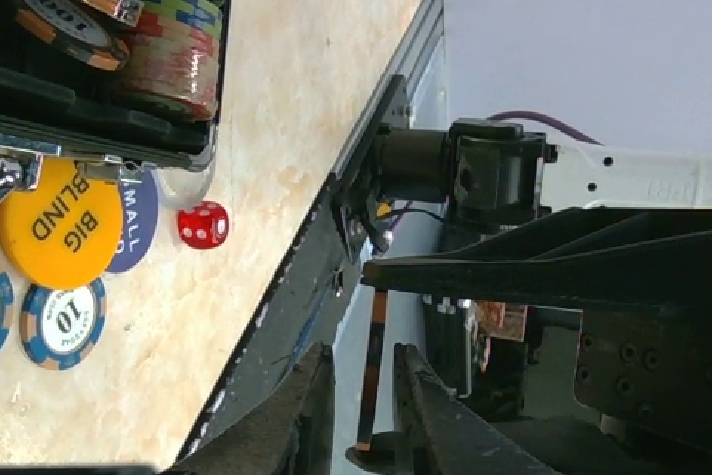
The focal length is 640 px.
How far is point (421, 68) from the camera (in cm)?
70.0
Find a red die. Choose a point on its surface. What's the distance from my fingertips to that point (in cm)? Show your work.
Where the fingertips would meet: at (362, 358), depth ≈ 14.9 cm
Red die: at (206, 219), depth ≈ 29.0 cm
Ahead = object depth - fingertip depth = 29.0 - 14.9 = 14.1 cm
Right of the fingertips ≈ -7.1 cm
Down from the fingertips ≈ -4.5 cm
Straight-line distance = sqrt(ahead^2 + right^2 + down^2) = sqrt(14.1^2 + (-7.1)^2 + (-4.5)^2) = 16.4 cm
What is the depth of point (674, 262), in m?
0.133
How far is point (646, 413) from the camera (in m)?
0.174
